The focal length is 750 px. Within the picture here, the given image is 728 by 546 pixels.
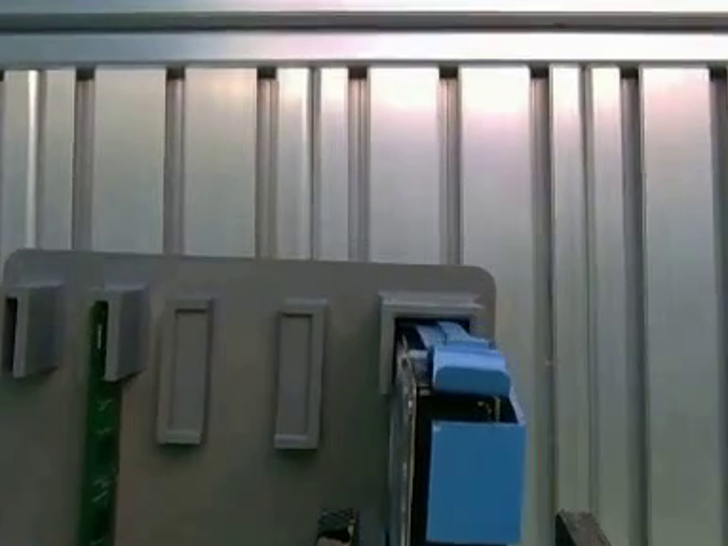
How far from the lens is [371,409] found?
31.7 centimetres

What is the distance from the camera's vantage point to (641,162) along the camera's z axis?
1.048ft

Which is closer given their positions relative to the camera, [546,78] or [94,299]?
[94,299]

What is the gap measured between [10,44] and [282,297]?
0.163 m

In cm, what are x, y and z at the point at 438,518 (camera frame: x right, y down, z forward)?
(1.6, 5.3, 16.7)

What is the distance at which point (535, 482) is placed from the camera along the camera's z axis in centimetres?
32.5

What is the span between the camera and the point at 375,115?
322 millimetres

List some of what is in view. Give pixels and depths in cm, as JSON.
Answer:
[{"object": "grey holder plate", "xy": [240, 510], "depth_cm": 32.0}]

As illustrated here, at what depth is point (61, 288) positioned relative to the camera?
0.319m

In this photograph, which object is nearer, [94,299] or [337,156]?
[94,299]

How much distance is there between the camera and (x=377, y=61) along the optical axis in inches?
12.69

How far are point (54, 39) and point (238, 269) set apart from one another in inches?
5.13

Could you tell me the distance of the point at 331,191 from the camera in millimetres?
324

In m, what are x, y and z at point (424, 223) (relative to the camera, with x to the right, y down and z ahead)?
(0.026, -0.022, 0.323)

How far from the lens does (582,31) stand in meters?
0.317

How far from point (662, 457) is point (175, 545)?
0.208 meters
